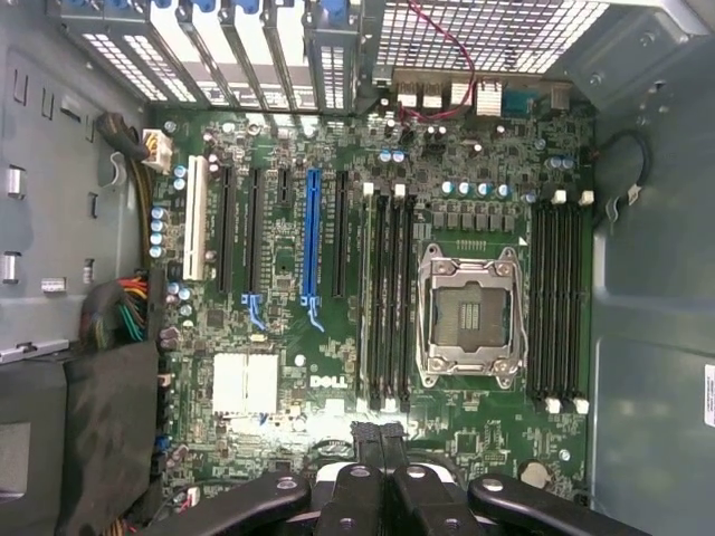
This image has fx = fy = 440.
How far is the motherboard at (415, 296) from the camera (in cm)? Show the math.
Physical span ≈ 30.4 cm
Edge pixels: (169, 290), (589, 301)
Span in the image = sqrt((589 - 169)^2 + (301 - 290)^2) = 420 px
Distance = focal length * physical span / span in the image = 440 * 30.4 / 420 = 31.8 cm
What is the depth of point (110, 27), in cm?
21.6
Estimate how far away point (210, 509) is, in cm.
8.1
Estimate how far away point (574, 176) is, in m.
0.33
